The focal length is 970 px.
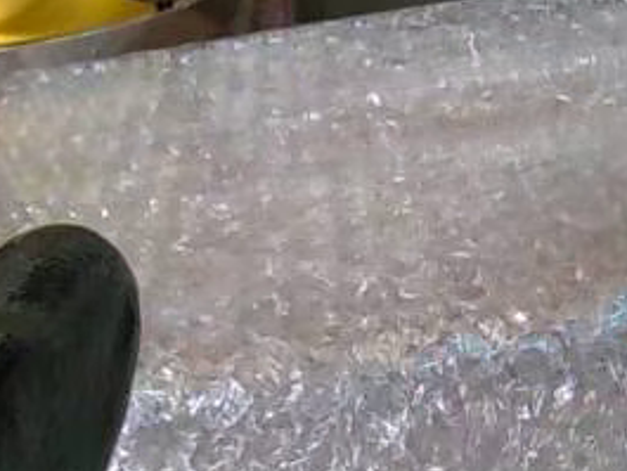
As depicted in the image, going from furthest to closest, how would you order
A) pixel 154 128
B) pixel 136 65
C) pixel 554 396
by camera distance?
pixel 136 65 → pixel 154 128 → pixel 554 396

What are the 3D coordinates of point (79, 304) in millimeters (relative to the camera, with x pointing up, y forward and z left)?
(-6, 89, 22)

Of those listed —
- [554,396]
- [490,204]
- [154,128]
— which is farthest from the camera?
[154,128]

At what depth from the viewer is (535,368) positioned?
7.19 inches

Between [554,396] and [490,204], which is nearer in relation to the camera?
[554,396]

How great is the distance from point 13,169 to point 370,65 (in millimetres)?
110

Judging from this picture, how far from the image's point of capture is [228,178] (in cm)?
24.8

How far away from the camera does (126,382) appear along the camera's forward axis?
0.328 ft

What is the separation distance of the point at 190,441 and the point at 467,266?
6.7 cm

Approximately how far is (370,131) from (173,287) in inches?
2.94

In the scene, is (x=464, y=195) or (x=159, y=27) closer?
(x=464, y=195)

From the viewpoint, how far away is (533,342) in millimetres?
183

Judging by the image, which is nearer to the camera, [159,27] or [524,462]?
[524,462]

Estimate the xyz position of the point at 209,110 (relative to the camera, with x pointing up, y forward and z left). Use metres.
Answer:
(0.037, 0.286, 0.031)

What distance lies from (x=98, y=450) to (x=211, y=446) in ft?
0.320

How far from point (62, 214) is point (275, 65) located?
0.092m

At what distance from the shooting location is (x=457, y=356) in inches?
7.25

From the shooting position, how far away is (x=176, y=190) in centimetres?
24.8

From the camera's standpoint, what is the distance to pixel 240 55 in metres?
0.320

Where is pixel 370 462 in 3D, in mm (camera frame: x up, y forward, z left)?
(-45, 186, -11)

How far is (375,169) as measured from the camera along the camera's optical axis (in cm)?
23.8

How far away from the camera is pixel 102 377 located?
0.092m

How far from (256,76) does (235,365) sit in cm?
13.5
